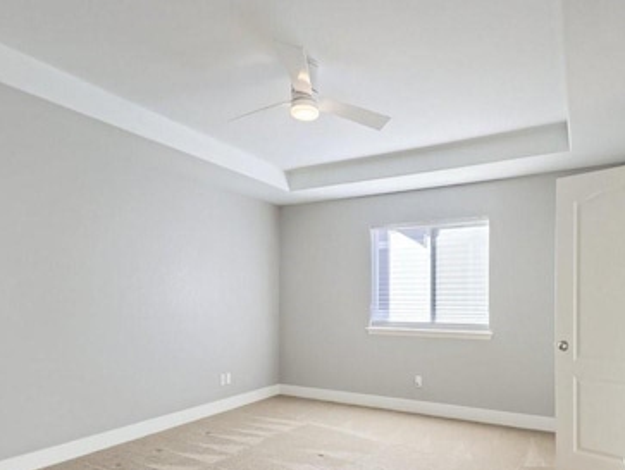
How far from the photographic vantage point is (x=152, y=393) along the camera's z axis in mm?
4328

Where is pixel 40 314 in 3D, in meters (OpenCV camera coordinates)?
(-2.03, 0.63, 3.65)

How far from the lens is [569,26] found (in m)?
2.14

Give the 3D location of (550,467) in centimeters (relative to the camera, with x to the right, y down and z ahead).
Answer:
(179, 174, 313)

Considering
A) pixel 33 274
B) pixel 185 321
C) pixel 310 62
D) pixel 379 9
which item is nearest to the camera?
pixel 379 9

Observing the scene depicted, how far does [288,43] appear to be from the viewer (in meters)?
2.75

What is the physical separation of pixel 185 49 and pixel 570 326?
9.83ft

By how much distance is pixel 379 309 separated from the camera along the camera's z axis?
210 inches

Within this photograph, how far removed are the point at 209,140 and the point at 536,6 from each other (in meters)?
2.90

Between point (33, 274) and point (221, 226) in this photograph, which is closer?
point (33, 274)

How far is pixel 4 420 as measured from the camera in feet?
10.9

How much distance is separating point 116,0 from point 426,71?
175cm

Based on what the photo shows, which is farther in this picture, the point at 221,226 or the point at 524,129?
the point at 221,226

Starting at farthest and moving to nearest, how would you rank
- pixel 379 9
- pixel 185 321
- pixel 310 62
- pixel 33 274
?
1. pixel 185 321
2. pixel 33 274
3. pixel 310 62
4. pixel 379 9

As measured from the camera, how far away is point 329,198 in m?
5.68

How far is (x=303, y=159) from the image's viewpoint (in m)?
4.96

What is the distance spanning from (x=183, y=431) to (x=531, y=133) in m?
4.11

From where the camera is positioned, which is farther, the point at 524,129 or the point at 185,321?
the point at 185,321

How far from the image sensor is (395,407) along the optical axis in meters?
4.98

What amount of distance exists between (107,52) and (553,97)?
2.93 meters

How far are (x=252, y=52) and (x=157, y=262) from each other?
93.8 inches

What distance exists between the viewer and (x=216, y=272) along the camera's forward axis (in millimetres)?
5167

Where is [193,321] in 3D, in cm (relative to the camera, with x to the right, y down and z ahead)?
(-120, 92, 484)
